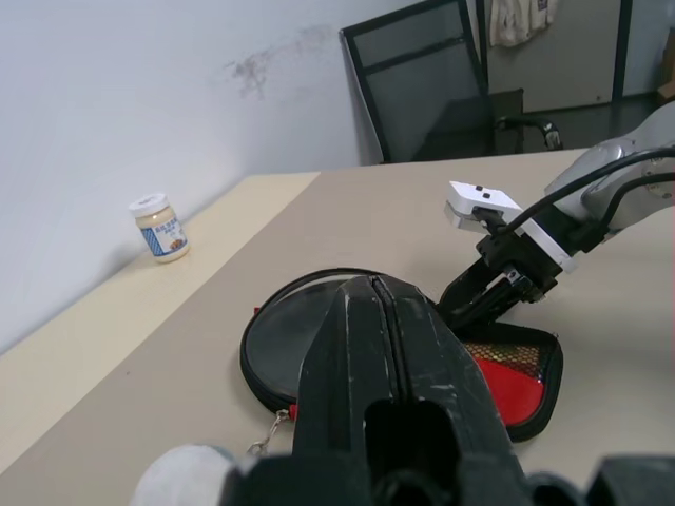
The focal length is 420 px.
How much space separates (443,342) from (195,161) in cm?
84.5

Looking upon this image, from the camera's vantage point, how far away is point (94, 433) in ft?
1.269

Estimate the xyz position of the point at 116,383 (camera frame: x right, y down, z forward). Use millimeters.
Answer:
(-235, 139, 441)

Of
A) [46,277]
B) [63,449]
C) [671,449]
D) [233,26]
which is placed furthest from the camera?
[233,26]

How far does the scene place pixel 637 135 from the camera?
27.1 cm

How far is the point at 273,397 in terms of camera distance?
0.343 meters

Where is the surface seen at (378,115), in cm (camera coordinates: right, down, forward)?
(13.3, -43.9, 131.7)

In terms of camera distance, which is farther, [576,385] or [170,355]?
[170,355]

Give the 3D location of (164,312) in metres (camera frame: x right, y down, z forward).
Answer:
(-0.225, 0.077, 0.544)

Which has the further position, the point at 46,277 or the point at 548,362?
the point at 46,277

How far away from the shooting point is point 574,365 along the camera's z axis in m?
0.322

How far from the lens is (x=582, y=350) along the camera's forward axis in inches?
13.01

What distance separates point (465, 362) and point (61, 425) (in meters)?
0.475

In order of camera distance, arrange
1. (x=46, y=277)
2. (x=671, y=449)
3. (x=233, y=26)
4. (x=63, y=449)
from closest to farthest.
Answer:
(x=671, y=449) < (x=63, y=449) < (x=46, y=277) < (x=233, y=26)

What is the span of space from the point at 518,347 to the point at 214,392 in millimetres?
273

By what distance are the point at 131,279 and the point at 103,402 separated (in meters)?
0.277

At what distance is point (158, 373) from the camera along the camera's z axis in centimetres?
43.8

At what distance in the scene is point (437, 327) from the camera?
74 mm

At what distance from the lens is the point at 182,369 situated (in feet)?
1.424

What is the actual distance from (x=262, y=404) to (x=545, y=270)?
0.252 metres

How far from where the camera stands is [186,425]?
0.368 m

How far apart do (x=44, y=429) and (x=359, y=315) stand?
47.4 centimetres
